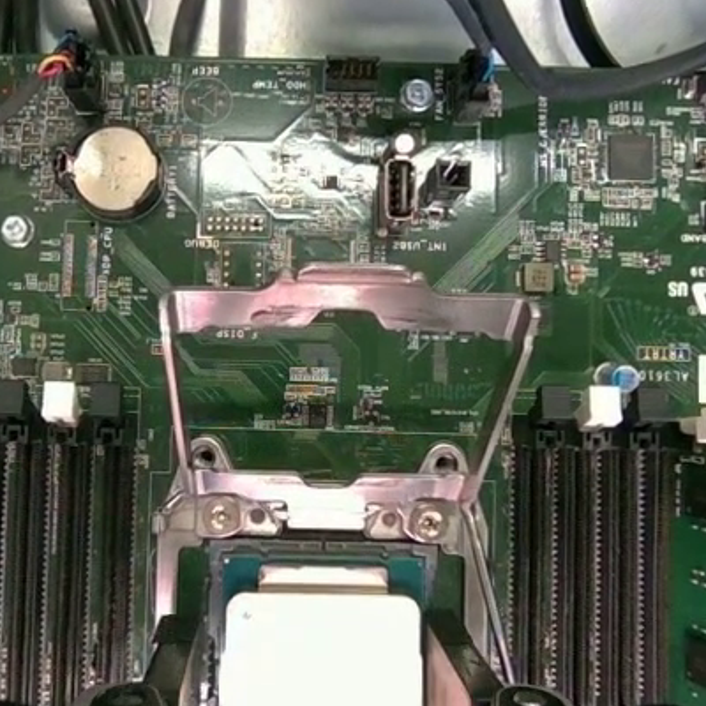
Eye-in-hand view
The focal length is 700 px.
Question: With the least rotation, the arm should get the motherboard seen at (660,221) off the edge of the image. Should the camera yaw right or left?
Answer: left

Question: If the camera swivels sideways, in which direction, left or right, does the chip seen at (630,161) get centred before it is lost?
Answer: right

